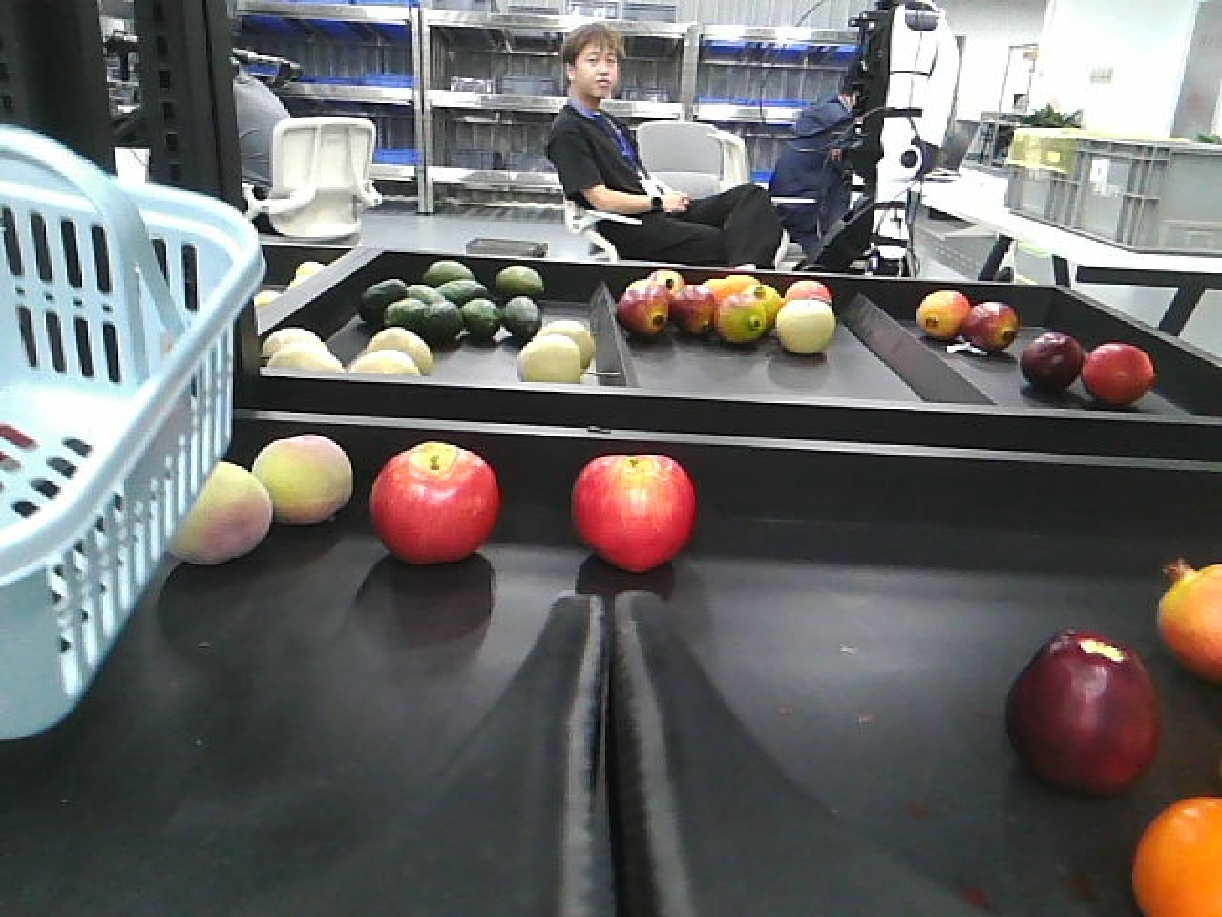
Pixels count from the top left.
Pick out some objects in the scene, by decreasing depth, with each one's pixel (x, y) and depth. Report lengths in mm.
1. red apple: [802, 289], 1501 mm
2. red apple: [942, 314], 1453 mm
3. red apple: [692, 306], 1419 mm
4. dark red apple: [990, 327], 1398 mm
5. red apple: [644, 310], 1382 mm
6. black divided tray: [879, 381], 1280 mm
7. dark red apple: [1051, 362], 1221 mm
8. red apple: [1116, 373], 1165 mm
9. peach: [308, 478], 768 mm
10. red apple: [636, 512], 708 mm
11. red apple: [432, 501], 701 mm
12. peach: [230, 516], 701 mm
13. orange fruit: [1190, 612], 623 mm
14. black divided tray: [799, 713], 586 mm
15. white plastic basket: [121, 302], 522 mm
16. dark red apple: [1083, 715], 501 mm

